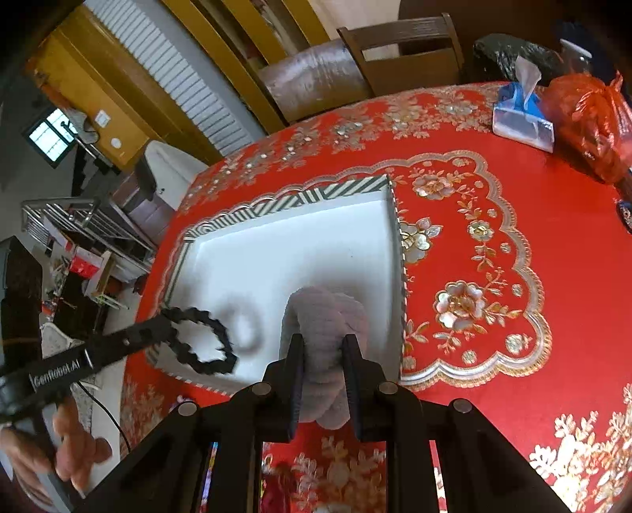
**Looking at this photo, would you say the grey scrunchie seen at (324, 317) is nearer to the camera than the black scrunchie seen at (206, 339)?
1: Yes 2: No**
1

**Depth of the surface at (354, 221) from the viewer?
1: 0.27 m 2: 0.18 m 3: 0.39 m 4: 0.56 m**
1

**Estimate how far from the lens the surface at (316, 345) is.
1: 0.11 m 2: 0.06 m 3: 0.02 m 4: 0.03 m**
1

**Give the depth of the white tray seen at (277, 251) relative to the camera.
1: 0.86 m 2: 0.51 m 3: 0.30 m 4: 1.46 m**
3

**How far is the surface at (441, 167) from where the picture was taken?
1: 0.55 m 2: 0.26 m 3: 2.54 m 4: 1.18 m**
2

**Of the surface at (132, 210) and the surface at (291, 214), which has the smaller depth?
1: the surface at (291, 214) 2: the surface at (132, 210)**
1

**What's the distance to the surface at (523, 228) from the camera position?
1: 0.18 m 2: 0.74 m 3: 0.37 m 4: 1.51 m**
1

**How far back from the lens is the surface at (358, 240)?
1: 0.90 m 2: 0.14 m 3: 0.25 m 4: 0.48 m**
3

